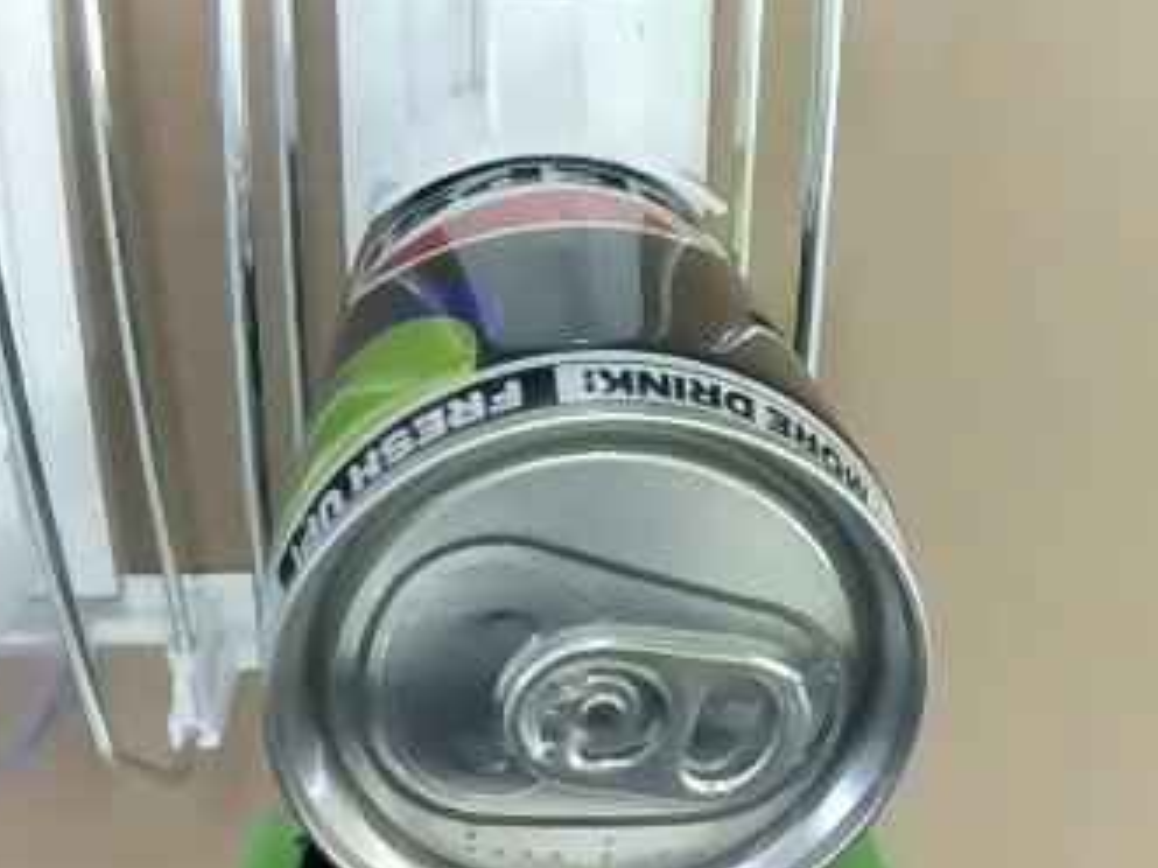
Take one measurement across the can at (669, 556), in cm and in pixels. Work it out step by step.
Real size ≈ 5.0 cm
Edges: (274, 556), (904, 556)
Apparent size = 904 - 274 = 630 px
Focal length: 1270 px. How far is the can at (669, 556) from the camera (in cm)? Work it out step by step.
Distance = focal length × real size / apparent size = 1270 × 5.0 / 630 = 10.1 cm
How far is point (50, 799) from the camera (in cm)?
28.6
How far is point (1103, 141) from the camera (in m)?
0.23
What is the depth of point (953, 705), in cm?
28.2
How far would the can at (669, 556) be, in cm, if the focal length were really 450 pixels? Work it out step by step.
Distance = focal length × real size / apparent size = 450 × 5.0 / 630 = 3.6 cm
